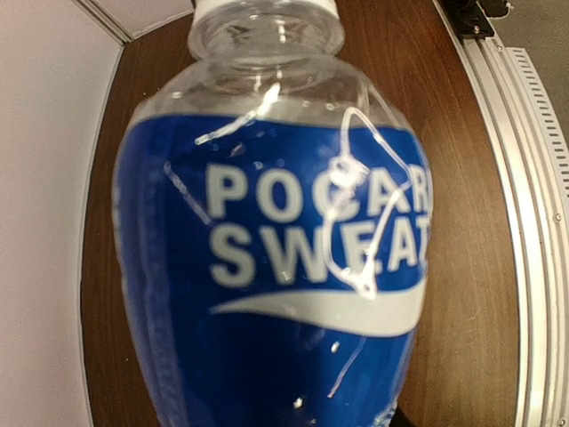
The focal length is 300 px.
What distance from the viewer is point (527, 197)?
0.300 meters

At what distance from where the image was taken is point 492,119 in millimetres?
331

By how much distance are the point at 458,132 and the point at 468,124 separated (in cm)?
2.2

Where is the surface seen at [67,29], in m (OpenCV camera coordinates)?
(-0.509, -0.435, 0.447)

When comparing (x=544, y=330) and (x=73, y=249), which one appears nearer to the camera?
(x=544, y=330)

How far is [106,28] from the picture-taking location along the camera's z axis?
1.831 ft

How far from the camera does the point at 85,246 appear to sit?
1.583ft

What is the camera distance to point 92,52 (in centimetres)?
52.7

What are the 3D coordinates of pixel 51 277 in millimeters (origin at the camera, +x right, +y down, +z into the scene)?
(-445, 102, 424)

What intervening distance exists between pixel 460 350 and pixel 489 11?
54.8 cm

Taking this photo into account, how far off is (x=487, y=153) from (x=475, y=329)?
222mm

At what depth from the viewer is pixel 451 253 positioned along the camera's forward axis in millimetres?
318

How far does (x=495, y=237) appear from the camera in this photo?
0.305m

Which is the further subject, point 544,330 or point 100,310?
point 100,310

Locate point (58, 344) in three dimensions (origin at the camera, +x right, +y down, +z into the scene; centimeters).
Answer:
(-43.5, 22.7, 40.8)

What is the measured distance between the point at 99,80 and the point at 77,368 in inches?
25.06

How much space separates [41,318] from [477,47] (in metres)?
0.867

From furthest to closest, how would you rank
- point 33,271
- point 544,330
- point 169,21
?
point 169,21, point 33,271, point 544,330

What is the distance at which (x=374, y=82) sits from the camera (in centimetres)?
39.1

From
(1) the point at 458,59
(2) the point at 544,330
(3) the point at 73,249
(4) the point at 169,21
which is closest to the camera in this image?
(2) the point at 544,330

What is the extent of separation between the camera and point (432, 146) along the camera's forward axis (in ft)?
1.149

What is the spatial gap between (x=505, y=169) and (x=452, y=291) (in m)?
0.173

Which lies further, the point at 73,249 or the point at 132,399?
the point at 73,249
